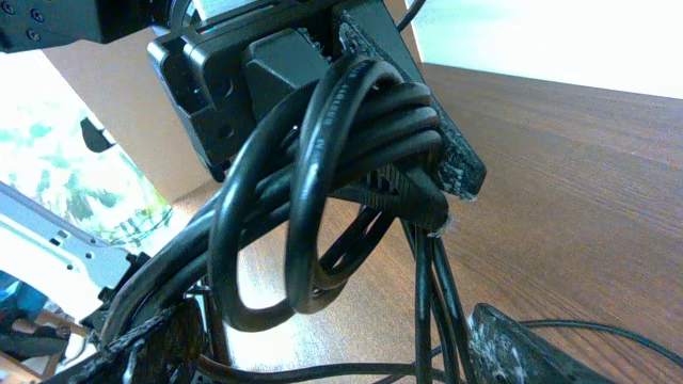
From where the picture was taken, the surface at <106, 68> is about 0.73 meters away.
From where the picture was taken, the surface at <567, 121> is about 0.56 meters away.
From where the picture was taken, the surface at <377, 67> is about 0.08 meters away.
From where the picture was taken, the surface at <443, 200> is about 0.10 meters away.
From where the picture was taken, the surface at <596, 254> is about 0.37 meters away.
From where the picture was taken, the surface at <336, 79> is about 0.07 meters away.
